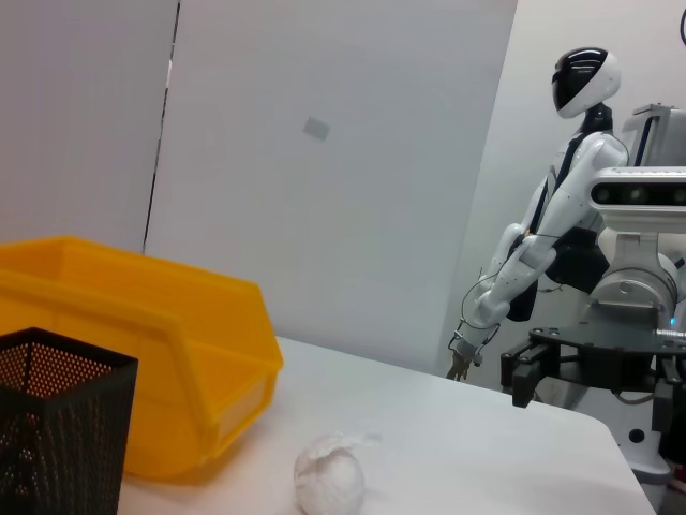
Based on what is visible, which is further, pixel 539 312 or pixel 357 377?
pixel 539 312

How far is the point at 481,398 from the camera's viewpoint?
0.732 m

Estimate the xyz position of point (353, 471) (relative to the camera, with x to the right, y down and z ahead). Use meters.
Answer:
(0.014, 0.165, 0.512)

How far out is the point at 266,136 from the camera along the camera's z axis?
822mm

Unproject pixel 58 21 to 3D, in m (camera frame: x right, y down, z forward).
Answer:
(-0.253, -0.218, 0.602)

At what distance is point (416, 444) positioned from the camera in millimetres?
582

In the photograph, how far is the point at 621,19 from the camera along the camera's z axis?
2426mm

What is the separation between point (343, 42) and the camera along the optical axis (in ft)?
2.601

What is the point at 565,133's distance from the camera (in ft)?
8.101

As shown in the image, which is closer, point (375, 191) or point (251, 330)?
point (251, 330)

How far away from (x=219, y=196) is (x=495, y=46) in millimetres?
383

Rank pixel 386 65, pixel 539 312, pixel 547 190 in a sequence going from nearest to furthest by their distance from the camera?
pixel 386 65, pixel 547 190, pixel 539 312

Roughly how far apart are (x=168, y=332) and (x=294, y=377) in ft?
0.986

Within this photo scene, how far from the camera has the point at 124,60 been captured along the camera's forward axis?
28.48 inches

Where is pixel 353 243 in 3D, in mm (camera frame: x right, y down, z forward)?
(22, -22, 823)

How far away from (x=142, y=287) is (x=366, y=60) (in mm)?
406

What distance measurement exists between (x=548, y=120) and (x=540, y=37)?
0.307m

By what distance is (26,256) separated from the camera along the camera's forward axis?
52.3 cm

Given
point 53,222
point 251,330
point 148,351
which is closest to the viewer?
point 148,351

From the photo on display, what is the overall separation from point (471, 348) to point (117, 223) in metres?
1.473

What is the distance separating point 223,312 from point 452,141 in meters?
0.389

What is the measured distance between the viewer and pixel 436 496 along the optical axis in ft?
1.635
